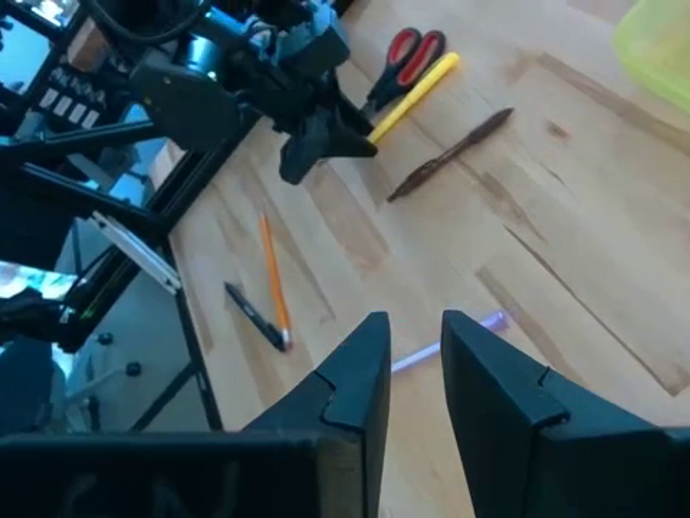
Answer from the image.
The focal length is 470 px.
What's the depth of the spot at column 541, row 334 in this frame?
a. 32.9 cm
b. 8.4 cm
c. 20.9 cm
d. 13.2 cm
a

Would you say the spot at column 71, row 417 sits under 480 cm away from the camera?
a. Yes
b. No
a

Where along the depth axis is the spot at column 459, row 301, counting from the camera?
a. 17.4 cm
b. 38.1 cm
b

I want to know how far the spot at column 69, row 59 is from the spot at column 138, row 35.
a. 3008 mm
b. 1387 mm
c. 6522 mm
b

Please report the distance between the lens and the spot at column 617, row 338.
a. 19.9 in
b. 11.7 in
b

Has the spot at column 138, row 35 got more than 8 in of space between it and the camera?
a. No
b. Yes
b

